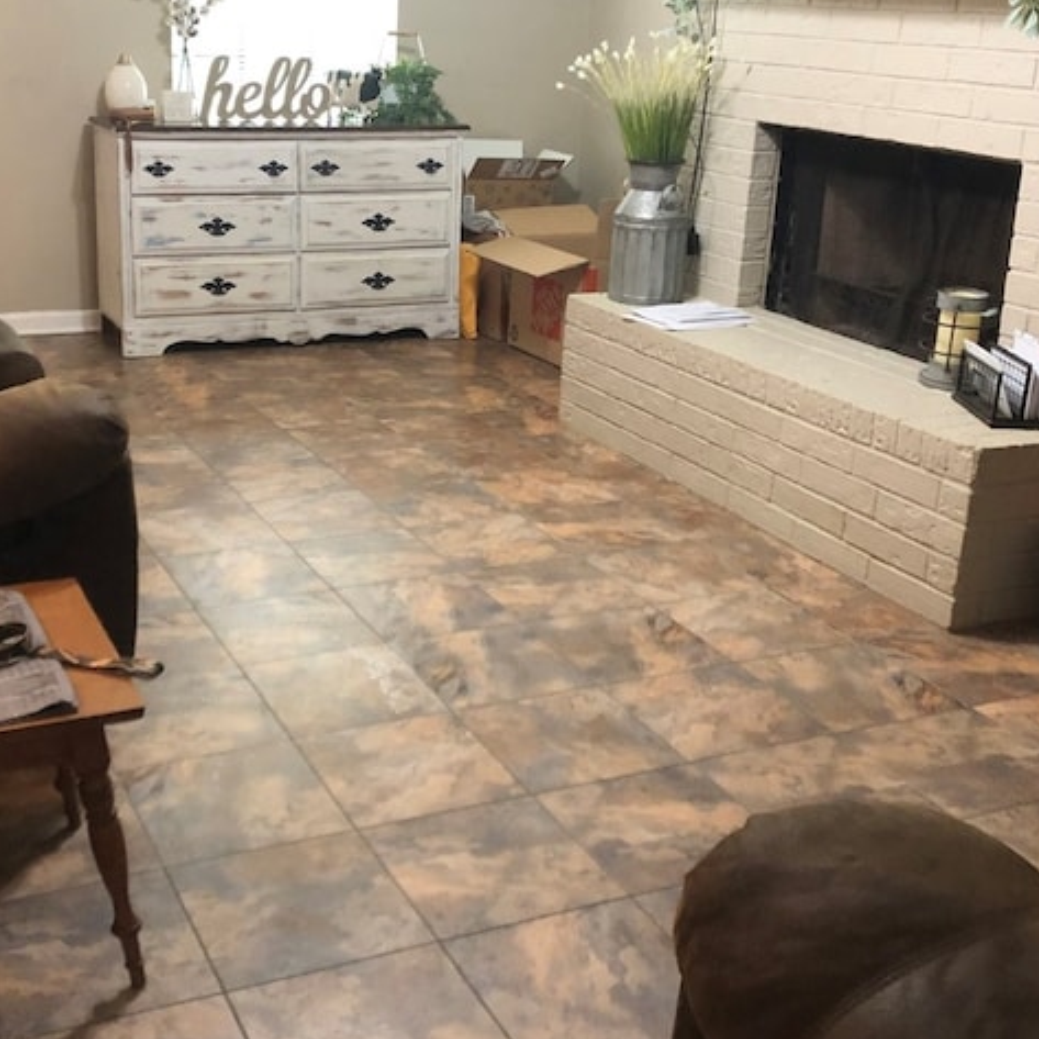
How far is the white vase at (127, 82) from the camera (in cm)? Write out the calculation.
Endpoints: (124, 56), (124, 115)
Real size ~ 20.2 cm
Size in the image = 115 - 56 = 59 px
Focal length ~ 1490 px
Depth = focal length * real size / size in the image = 1490 * 20.2 / 59 = 510.1 cm
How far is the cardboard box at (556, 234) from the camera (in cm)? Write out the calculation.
Endpoints: (500, 212), (597, 242)
Real size ~ 38.2 cm
Size in the image = sqrt((597 - 500)**2 + (242 - 212)**2) = 102 px
Depth = focal length * real size / size in the image = 1490 * 38.2 / 102 = 558.0 cm
